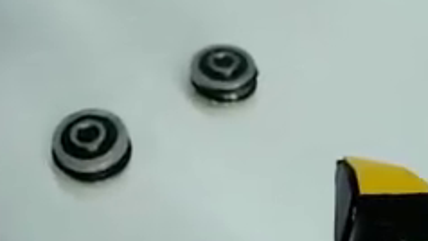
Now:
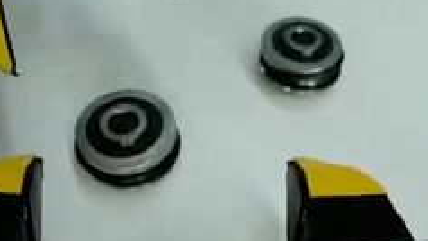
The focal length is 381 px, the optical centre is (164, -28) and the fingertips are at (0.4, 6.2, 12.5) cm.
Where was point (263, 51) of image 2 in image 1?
[192, 73]
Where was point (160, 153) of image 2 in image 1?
[117, 155]
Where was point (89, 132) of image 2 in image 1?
[63, 141]
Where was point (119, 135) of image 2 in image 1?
[85, 143]
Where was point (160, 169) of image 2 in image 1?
[118, 167]
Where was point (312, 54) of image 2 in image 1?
[231, 74]
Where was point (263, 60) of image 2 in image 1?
[192, 80]
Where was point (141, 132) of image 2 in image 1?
[101, 140]
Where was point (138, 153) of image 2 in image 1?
[100, 155]
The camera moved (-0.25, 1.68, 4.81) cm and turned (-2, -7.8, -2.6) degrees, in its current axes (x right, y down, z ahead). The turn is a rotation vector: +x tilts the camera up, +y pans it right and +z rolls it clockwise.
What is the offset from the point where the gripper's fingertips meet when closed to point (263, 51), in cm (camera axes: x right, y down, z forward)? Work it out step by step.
Match in image 1: (192, 73)
Lens distortion: too large to triangulate
Depth ~ 17.7 cm
Right of the camera ~ 4.8 cm
Down from the camera ~ 3.8 cm
Offset = (right, down, depth) - fingertips = (4.8, 3.8, 17.7) - (0.4, 6.2, 12.5) = (4.4, -2.4, 5.2) cm
Between the fingers? no
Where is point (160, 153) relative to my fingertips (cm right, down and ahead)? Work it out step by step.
Match in image 1: (117, 155)
Lens distortion: too large to triangulate
Depth ~ 13.5 cm
Right of the camera ~ -0.1 cm
Down from the camera ~ 7.0 cm
Offset = (right, down, depth) - fingertips = (-0.1, 7.0, 13.5) - (0.4, 6.2, 12.5) = (-0.5, 0.8, 1.0) cm
Between the fingers? maybe
